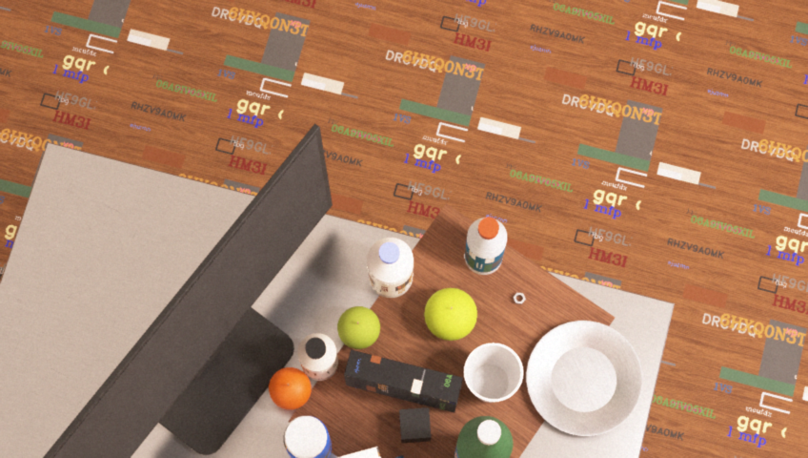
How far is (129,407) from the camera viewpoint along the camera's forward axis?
215.5cm

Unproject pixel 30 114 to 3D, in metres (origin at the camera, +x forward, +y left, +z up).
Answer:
(3.260, 0.742, 0.228)

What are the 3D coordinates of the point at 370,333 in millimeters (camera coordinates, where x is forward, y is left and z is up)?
(2420, 50, -154)

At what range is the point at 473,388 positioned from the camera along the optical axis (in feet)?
7.905

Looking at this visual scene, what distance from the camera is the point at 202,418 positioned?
2.430 m

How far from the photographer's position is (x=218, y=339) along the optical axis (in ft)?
7.716

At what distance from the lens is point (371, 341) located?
242.7 cm

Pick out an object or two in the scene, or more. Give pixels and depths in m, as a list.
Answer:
- monitor (210, 329): 2.270 m
- plate (584, 378): 2.450 m

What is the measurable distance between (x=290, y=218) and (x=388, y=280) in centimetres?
20.0

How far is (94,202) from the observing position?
2527 mm

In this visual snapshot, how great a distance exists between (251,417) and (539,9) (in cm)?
124.2

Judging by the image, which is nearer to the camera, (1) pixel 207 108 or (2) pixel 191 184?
(2) pixel 191 184

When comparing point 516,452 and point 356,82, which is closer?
point 516,452

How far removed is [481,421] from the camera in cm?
222.7

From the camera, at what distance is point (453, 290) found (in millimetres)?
2428

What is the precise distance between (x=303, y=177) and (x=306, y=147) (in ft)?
0.314

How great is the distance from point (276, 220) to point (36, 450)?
552 mm

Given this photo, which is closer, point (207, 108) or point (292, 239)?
point (292, 239)
